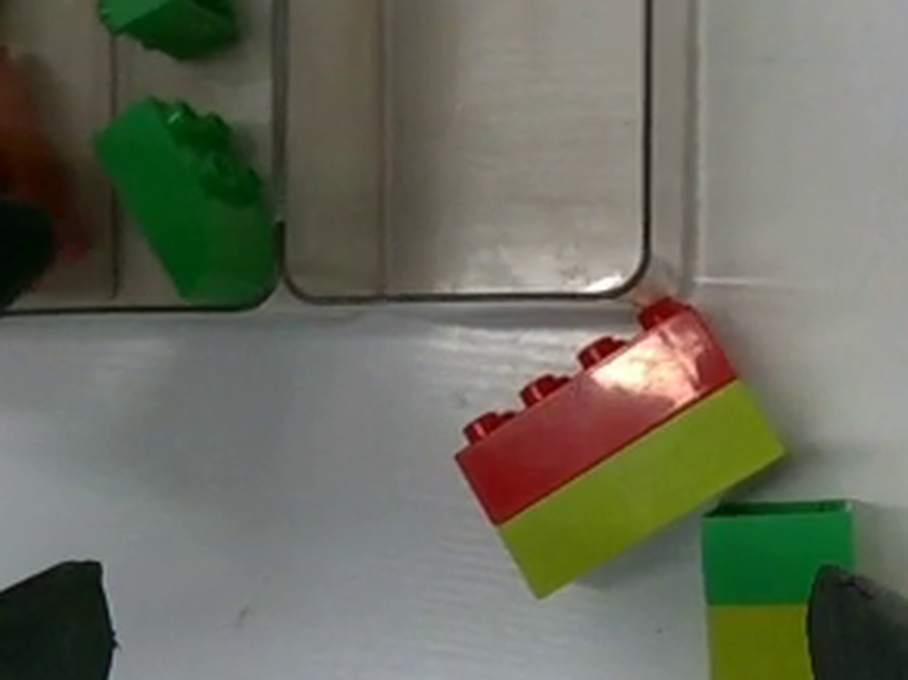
the yellow-green lego at (719, 441) grip opening = 0.019m.
longest extent of the yellow-green lego at (719, 441) = 0.063m.
